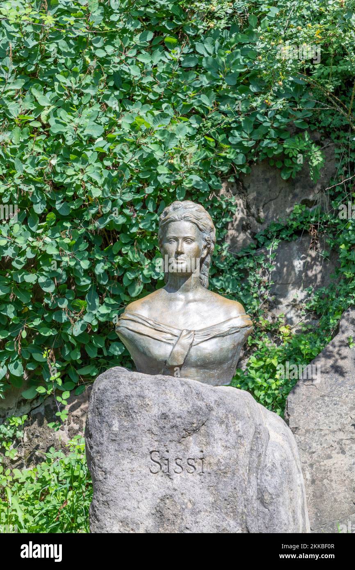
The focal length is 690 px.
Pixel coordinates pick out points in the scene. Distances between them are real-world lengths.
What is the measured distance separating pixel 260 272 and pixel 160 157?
1.32 metres

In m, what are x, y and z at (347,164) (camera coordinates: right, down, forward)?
(1.46, -1.04, 5.93)

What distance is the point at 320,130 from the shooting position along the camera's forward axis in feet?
19.5

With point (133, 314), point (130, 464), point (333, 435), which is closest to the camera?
point (130, 464)

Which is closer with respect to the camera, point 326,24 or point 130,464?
point 130,464

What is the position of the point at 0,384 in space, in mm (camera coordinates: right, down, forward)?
(-1433, 807, 5582)

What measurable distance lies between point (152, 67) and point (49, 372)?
107 inches

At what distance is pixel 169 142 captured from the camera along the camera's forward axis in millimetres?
5422

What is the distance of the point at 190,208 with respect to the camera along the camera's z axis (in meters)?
4.20

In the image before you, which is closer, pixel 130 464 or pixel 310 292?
pixel 130 464

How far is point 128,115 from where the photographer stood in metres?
5.55

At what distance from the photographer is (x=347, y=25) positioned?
5.34 meters

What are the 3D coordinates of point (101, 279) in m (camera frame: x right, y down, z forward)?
(-0.62, -0.04, 5.57)

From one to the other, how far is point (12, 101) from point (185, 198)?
64.2 inches

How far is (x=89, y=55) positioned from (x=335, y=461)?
3.77m

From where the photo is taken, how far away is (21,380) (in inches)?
224

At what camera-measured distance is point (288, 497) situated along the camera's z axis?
140 inches

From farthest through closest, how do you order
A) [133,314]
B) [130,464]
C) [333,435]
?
[333,435] → [133,314] → [130,464]

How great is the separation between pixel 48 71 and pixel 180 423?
3567mm

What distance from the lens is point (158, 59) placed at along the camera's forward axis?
5.80m

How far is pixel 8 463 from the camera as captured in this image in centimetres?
578

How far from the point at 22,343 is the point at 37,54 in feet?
7.87
